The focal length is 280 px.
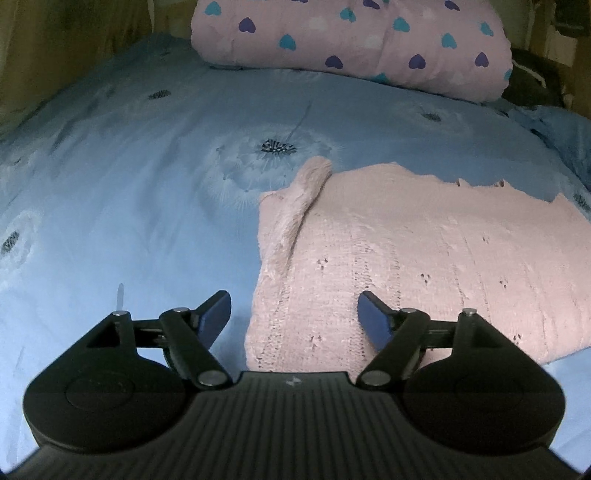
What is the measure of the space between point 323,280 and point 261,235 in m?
0.08

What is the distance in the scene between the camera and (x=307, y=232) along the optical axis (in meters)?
0.20

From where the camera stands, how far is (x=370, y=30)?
1.606ft

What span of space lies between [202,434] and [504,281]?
0.24 m

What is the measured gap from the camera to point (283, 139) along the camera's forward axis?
0.36 m

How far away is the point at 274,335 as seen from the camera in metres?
0.15

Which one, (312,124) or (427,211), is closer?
(427,211)

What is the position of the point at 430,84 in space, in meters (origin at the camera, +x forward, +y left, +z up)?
(0.561, -0.339, 0.367)

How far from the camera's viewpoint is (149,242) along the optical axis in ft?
0.76

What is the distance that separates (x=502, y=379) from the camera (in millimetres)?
47

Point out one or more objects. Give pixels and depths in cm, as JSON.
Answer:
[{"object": "blue bedspread", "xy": [129, 207], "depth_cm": 26.1}, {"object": "pale pink knitted garment", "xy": [406, 266], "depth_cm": 18.3}]

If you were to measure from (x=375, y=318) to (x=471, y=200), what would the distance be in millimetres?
233

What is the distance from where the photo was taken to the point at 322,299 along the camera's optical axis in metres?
0.17

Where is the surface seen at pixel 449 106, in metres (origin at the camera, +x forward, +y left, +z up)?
(0.549, -0.376, 0.304)

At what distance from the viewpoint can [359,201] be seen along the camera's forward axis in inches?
10.08

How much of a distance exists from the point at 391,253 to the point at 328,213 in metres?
0.06

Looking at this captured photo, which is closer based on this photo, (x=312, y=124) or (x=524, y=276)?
(x=524, y=276)

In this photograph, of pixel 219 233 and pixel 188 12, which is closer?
pixel 219 233
